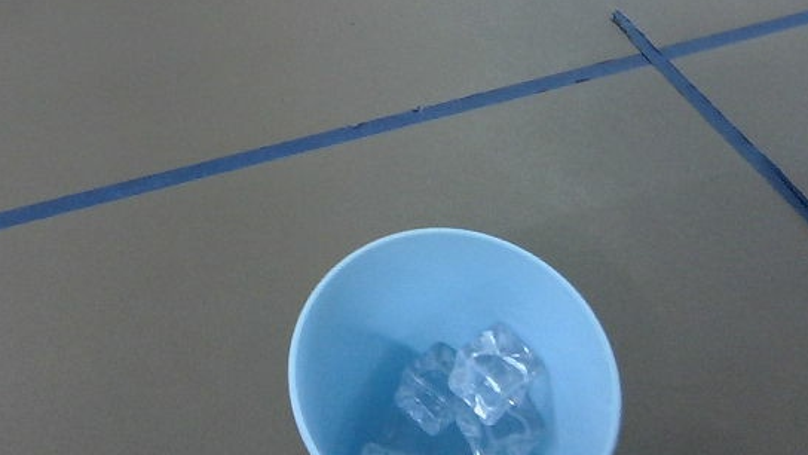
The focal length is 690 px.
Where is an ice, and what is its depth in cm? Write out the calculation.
Location: (493, 372)
Opposite edges: (465, 401), (523, 343)
Size in the image = sqrt((523 - 465)**2 + (401 - 343)**2) = 82 px
Physical size ~ 2.3 cm
Depth = focal length * physical size / size in the image = 690 * 2.3 / 82 = 19.4 cm
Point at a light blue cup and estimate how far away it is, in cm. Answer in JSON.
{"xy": [415, 290], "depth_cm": 19.8}
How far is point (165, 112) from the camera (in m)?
0.344
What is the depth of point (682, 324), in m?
0.260
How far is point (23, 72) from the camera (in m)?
0.367
